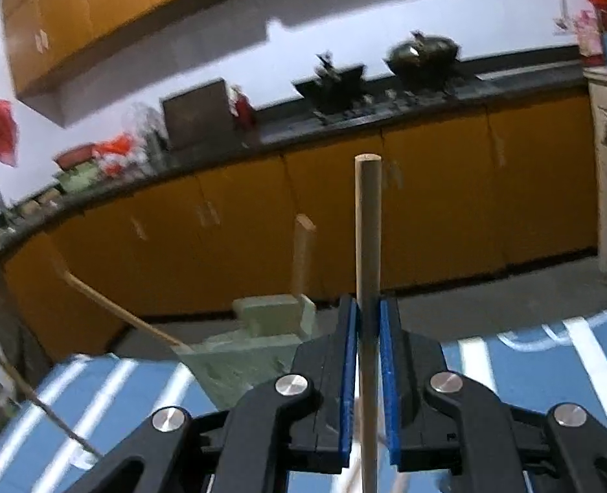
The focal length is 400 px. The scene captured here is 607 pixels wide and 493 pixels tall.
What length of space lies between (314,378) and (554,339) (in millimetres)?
417

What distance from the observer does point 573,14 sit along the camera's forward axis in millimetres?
1353

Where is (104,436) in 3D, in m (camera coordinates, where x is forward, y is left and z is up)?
(0.455, 0.280, -0.262)

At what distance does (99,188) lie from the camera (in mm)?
1834

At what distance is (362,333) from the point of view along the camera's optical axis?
0.386ft

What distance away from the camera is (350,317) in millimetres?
111

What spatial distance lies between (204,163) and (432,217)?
0.913m

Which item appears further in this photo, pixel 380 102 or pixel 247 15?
pixel 247 15

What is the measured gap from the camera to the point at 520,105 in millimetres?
1159

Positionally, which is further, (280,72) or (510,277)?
(280,72)

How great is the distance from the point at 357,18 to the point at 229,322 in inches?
61.53

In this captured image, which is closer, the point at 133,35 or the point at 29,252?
the point at 29,252

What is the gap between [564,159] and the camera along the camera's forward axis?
3.930ft

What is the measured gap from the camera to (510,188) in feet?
4.289

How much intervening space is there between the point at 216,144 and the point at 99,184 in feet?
2.397

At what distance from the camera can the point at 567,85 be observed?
1075 mm

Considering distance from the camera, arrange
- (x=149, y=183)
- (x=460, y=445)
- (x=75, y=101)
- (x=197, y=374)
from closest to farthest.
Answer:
(x=460, y=445)
(x=197, y=374)
(x=149, y=183)
(x=75, y=101)

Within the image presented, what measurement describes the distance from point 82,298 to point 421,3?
2.146 m

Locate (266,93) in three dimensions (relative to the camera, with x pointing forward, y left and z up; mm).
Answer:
(1914, 203, 762)

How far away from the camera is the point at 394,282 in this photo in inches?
63.22

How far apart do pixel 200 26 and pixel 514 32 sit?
1.597 m

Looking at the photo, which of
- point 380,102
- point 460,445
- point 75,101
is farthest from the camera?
point 75,101

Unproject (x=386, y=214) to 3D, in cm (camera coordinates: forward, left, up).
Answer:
(146.5, -30.8, 12.0)
